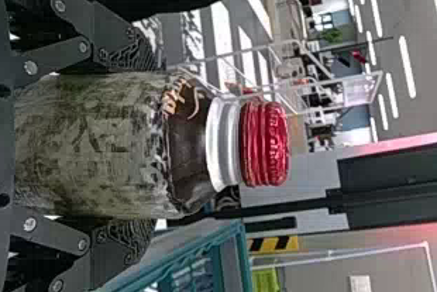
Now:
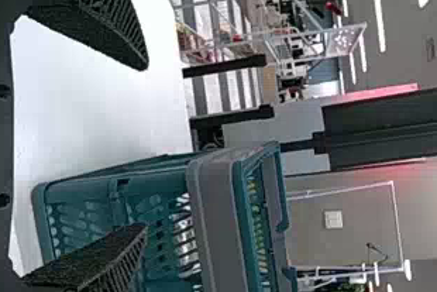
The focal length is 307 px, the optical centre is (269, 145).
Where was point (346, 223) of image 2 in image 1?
[375, 291]
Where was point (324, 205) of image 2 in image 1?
[349, 269]
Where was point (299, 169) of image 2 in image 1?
[317, 227]
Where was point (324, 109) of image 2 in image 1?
[340, 163]
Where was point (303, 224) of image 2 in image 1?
[326, 290]
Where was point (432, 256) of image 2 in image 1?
out of view
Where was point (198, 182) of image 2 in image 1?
out of view
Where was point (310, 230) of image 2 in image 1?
out of view
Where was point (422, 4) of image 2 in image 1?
out of view
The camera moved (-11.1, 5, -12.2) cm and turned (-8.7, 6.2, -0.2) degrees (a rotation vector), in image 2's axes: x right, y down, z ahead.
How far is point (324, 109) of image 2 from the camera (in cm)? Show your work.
Match in image 1: (340, 163)
Lens distortion: small
With the camera's turn undone = (340, 163) rotated by (8.7, -6.2, 0.2) degrees = (306, 117)
Disparity in x = 306 − 324 = -18 px
Pixels from centre = 306 − 269 = 37 px
Depth = (focal length × move right − pixels from centre × move ahead) / disparity = (307 × (-11.1) − 37 × (-12.2)) / (-18) = (-3407.7 − (-451.4)) / (-18) = -2956.3 / (-18) = 164.2 cm
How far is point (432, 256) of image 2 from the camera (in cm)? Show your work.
Match in image 1: out of view, so can't triangulate
Depth ≈ 219.6 cm
